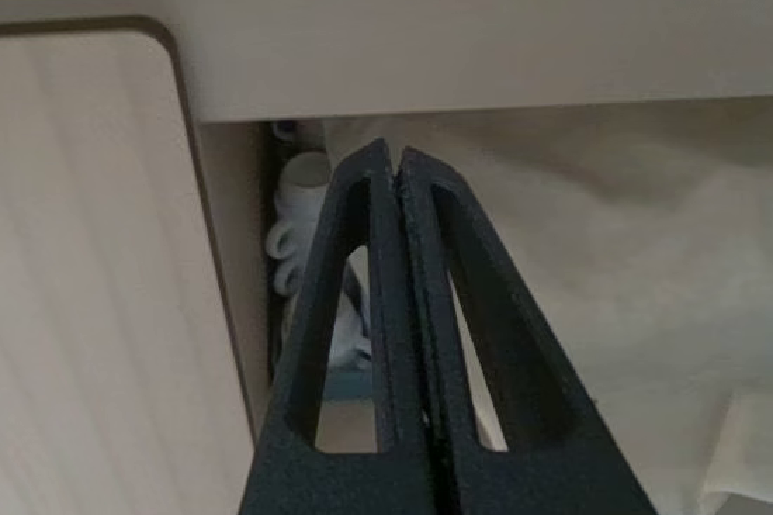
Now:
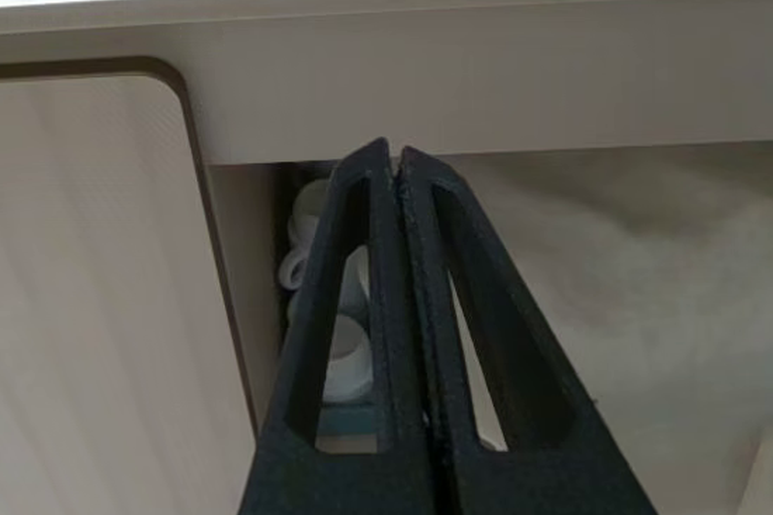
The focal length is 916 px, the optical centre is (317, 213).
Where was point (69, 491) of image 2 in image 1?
[63, 450]
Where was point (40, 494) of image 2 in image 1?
[35, 453]
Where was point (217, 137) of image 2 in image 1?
[205, 95]
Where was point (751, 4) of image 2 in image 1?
out of view
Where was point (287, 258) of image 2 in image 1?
[275, 227]
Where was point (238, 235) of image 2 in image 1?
[226, 196]
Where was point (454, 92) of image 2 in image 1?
[429, 50]
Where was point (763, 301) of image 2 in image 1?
[730, 265]
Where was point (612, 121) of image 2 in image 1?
[578, 79]
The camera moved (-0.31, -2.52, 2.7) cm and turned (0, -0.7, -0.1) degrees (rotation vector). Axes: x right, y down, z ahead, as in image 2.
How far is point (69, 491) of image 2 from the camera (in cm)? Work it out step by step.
In image 1: (63, 450)
Lens distortion: small
Without the rotation = (63, 450) rotated by (0, 0.7, 0.1) degrees = (75, 449)
Shift in y = 449 - 491 = -42 px
Pixels from centre = 449 - 213 = 236 px
Depth = (focal length × move down - pixels from centre × move ahead) / shift = (916 × (-2.52) - 236 × 2.7) / (-42) = (-2308.32 - 637.2) / (-42) = -2945.52 / (-42) = 70.1 cm
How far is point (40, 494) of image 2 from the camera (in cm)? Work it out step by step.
In image 1: (35, 453)
Lens distortion: small
Without the rotation = (35, 453) rotated by (0, 0.7, 0.1) degrees = (47, 452)
Shift in y = 452 - 494 = -42 px
Pixels from centre = 452 - 213 = 239 px
Depth = (focal length × move down - pixels from centre × move ahead) / shift = (916 × (-2.52) - 239 × 2.7) / (-42) = (-2308.32 - 645.3) / (-42) = -2953.62 / (-42) = 70.3 cm
